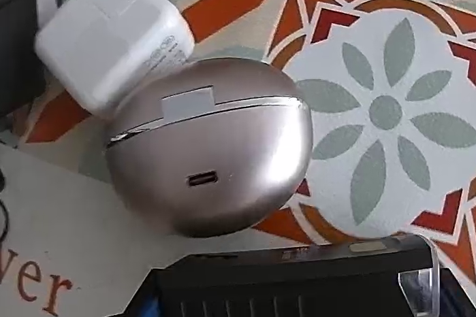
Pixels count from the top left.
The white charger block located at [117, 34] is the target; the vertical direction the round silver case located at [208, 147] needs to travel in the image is up.
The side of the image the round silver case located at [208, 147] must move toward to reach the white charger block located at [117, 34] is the left.
